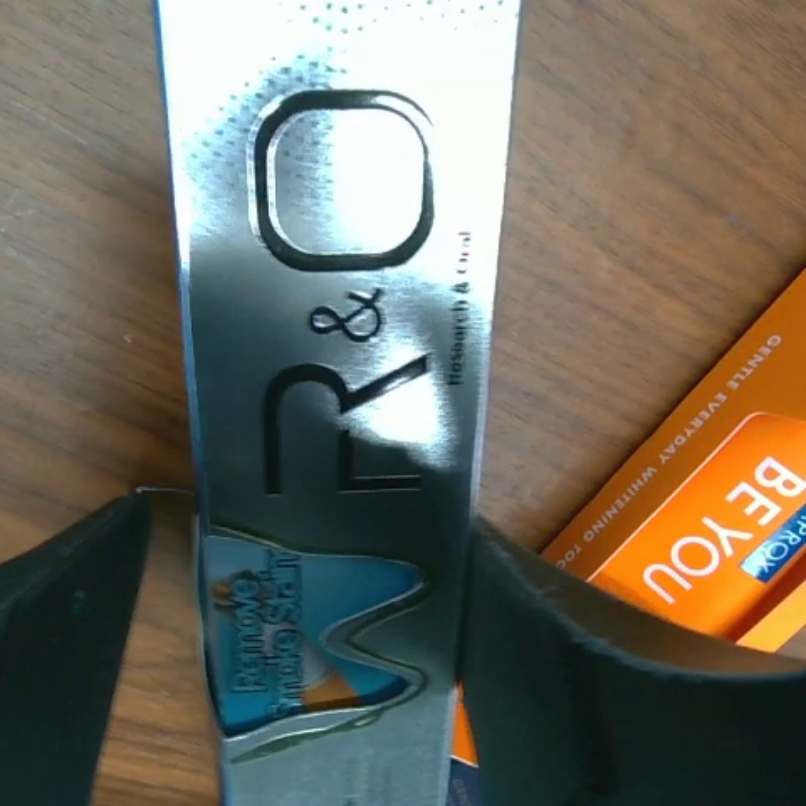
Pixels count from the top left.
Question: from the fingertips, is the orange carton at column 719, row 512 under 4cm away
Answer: No

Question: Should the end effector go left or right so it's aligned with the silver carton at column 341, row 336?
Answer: Right

